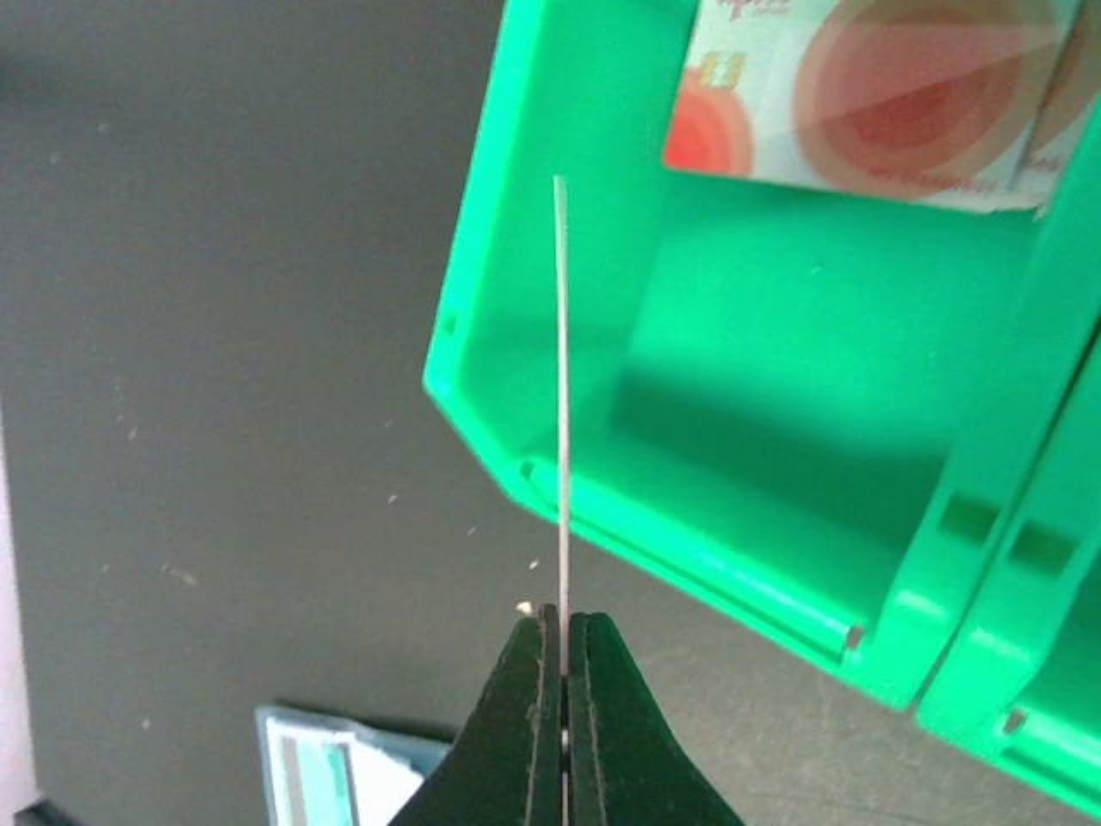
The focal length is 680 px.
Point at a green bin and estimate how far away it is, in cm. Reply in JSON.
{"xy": [819, 379], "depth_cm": 18.4}
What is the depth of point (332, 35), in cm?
30.1
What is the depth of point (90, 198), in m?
0.464
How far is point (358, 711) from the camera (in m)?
0.318
